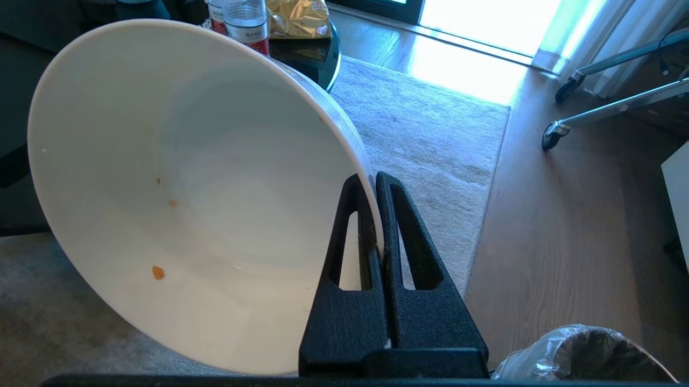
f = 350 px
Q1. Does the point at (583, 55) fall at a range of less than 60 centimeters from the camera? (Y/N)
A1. N.

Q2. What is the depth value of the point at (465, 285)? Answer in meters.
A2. 0.878 meters.

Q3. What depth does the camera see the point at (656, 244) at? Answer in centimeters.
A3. 101.6 centimeters.

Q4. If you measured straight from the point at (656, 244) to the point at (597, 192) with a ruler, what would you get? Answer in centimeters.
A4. 21.6 centimeters.

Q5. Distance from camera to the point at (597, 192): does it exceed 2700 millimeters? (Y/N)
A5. N.

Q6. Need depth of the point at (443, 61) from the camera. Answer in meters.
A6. 1.614 meters.

